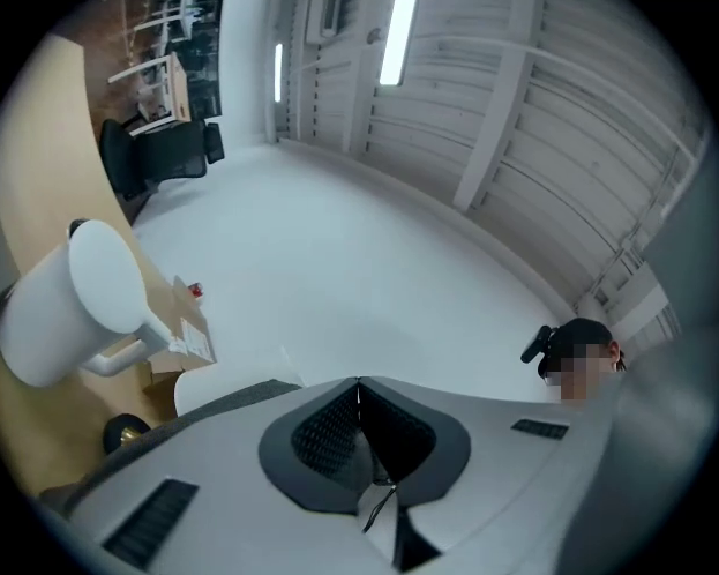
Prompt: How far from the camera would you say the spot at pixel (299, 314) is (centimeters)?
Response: 65.6 cm

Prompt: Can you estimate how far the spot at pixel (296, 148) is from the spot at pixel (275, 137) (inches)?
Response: 59.0 in

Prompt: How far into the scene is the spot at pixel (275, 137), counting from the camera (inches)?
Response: 140.5 in

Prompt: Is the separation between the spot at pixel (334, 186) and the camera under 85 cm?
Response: no

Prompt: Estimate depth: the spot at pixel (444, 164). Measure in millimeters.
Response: 1520 mm

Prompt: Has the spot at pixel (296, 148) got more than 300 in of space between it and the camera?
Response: no

